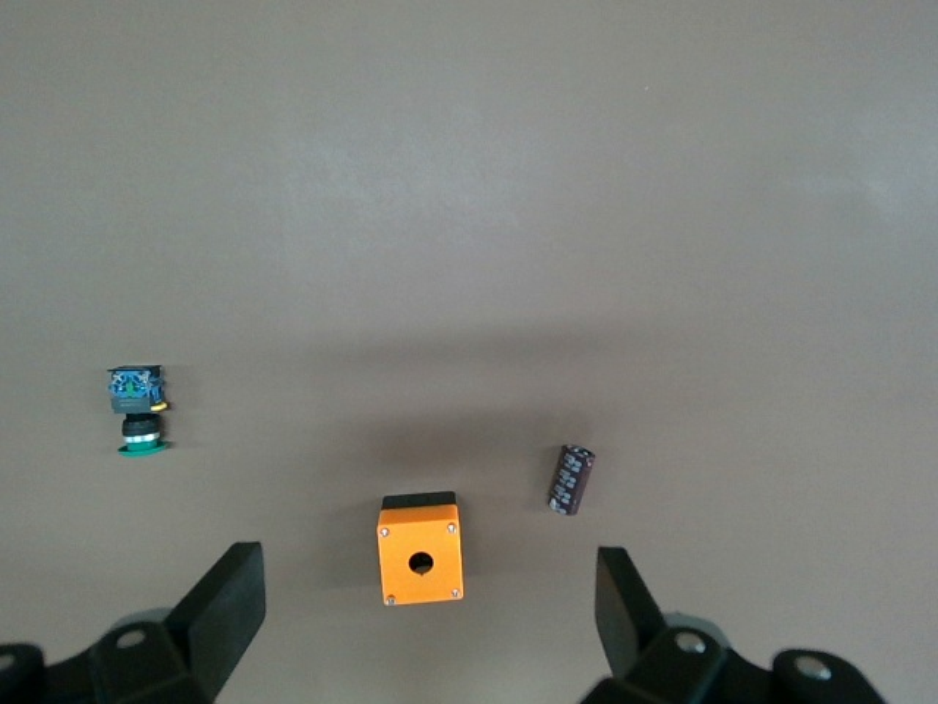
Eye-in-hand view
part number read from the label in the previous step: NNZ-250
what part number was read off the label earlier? NNZ-250
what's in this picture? a few small electrical-looking parts lying on a plain grey surface, with two black gripper fingers at the bottom edge.
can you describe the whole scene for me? three small objects are spread out on a bare greyish surface. on the left is a push-button part with a green end, near the middle is an orange and black box with a round hole, and to the right of that is a dark cylinder with pale printing. black gripper fingers poke in from the bottom left and bottom right.
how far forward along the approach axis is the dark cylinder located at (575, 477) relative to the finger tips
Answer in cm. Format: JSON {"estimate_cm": 36.4}
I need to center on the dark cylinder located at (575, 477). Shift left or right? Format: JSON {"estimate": "right"}
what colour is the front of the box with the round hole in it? orange
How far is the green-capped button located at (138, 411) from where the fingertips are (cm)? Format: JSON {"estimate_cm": 42.8}
